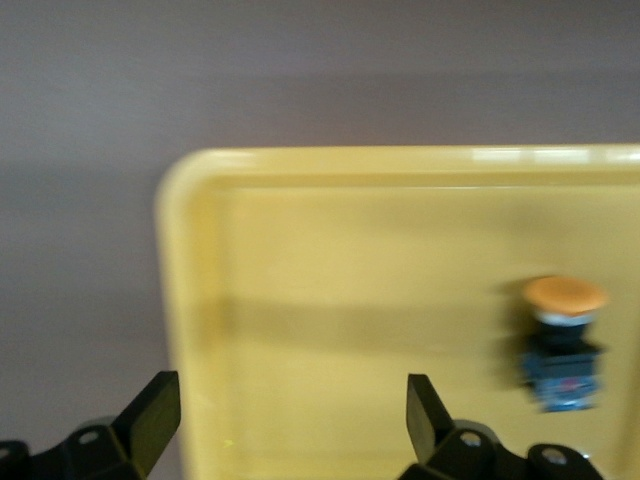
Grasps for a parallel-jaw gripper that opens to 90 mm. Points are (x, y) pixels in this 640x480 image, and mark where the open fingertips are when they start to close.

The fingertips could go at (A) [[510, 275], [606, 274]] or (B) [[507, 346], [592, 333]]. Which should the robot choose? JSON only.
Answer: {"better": "B", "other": "slips"}

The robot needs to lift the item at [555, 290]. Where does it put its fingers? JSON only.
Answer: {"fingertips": [[504, 338], [597, 337]]}

